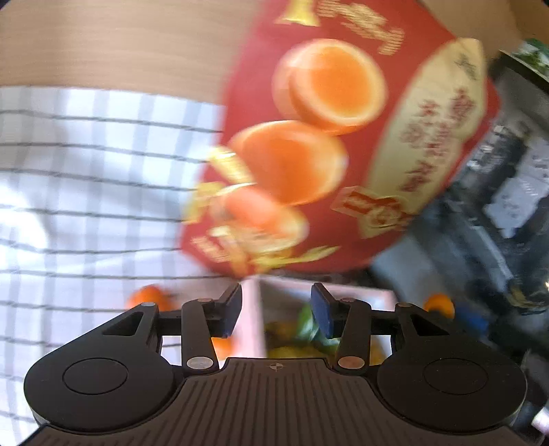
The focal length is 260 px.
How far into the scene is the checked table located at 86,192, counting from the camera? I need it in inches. 7.9 in, roughly.
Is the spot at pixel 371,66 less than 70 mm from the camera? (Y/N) N.
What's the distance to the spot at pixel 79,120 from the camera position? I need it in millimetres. 180 mm or so.
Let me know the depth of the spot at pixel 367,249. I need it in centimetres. Around 27.0 cm.
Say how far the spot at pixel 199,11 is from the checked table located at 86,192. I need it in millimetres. Around 198 mm, point to point.
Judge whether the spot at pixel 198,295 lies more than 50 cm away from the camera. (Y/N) N.
